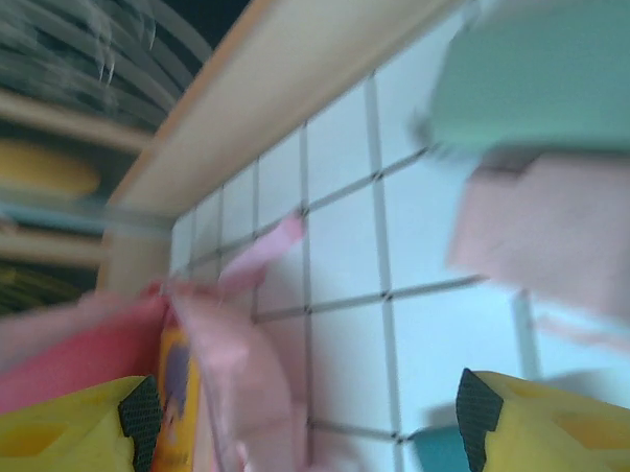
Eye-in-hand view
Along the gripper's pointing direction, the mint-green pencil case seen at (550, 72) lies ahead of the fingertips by 140mm.
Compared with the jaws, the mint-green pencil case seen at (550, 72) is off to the right.
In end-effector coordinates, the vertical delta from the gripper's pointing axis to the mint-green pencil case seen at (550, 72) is 59mm up.
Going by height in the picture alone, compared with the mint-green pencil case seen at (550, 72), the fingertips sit lower.
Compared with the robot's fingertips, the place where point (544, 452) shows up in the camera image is lower.
